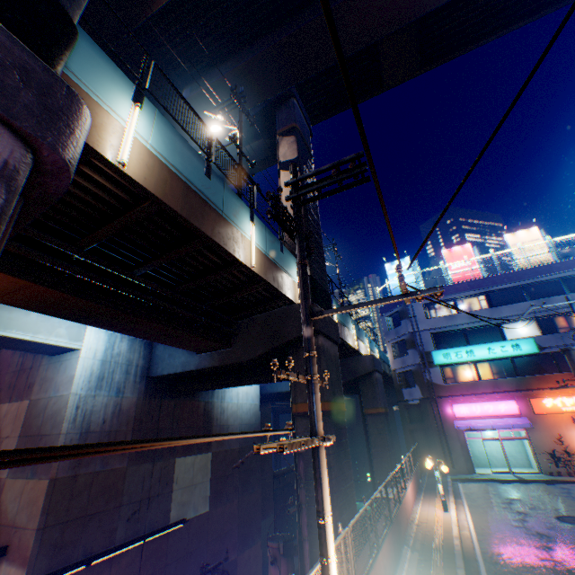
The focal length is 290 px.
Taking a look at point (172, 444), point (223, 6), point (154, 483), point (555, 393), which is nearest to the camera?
point (172, 444)

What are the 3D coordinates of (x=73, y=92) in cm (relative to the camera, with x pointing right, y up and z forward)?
(-331, 302, 444)

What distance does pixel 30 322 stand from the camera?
446 inches

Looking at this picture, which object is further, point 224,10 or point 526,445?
point 526,445

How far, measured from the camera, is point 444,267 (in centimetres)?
3147

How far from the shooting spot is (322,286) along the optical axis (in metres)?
15.4

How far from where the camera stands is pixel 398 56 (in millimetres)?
18781

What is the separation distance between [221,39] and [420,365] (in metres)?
29.0

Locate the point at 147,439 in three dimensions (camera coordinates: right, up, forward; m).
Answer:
(-0.87, -0.94, 1.78)

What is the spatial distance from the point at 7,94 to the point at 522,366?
105 ft

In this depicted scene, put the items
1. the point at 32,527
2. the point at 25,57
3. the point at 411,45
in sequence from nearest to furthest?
1. the point at 25,57
2. the point at 32,527
3. the point at 411,45

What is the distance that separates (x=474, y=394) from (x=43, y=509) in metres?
28.1

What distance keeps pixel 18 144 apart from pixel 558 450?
32118 millimetres

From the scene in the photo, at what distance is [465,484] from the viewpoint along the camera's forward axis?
20.1 metres

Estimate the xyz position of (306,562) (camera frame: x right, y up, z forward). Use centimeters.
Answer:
(57, -817, 853)

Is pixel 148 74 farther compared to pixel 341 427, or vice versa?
pixel 148 74

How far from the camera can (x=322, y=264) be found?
16.5 m

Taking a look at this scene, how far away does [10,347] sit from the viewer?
11.9 meters

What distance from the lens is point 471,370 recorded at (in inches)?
999

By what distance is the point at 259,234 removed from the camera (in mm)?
11219

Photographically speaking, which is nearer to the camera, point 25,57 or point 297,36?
point 25,57

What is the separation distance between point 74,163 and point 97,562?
1528 cm

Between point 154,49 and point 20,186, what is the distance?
1982 centimetres
